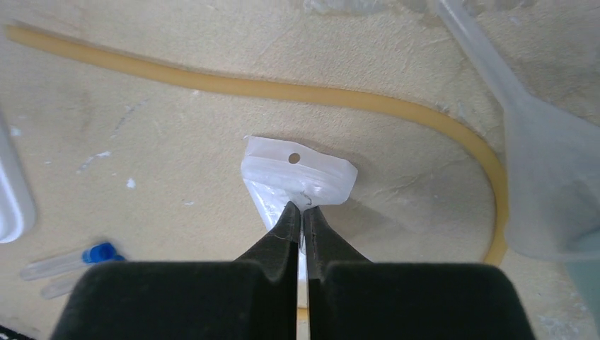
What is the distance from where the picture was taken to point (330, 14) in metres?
0.127

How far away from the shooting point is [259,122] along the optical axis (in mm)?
154

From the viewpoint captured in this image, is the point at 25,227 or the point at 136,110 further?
the point at 25,227

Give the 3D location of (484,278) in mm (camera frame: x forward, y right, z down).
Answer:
(33, 19, 11)

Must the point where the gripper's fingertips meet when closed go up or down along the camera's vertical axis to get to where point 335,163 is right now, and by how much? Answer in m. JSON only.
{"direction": "up", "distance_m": 0.021}

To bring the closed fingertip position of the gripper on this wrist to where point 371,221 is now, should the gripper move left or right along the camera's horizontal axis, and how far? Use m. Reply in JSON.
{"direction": "right", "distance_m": 0.038}

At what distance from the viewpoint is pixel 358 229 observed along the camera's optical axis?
0.578 ft

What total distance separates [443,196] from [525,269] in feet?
0.231

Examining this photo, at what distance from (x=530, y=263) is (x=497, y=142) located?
0.080 m

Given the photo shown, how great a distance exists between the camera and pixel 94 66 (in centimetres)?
15.2

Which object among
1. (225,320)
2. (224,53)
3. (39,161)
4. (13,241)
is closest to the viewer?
(225,320)

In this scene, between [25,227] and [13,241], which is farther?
[13,241]

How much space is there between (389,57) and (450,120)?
0.040 metres

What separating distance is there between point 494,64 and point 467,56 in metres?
0.012

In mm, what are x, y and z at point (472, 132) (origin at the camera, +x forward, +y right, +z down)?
(142, 77, -20)

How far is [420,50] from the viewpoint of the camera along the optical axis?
129mm

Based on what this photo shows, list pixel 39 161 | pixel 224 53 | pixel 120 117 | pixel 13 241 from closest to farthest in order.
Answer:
1. pixel 224 53
2. pixel 120 117
3. pixel 39 161
4. pixel 13 241

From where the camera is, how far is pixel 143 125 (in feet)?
0.537

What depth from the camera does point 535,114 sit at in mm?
135

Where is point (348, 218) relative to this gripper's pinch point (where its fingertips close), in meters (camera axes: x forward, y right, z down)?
(0.024, 0.026, 0.009)

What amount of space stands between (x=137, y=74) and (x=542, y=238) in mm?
226

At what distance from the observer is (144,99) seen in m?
0.156

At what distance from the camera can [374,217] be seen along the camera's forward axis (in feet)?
0.562

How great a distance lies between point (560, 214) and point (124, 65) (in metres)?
0.231

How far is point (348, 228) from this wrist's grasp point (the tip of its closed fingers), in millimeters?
41

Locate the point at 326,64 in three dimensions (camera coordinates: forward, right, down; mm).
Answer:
(137, 9, -49)
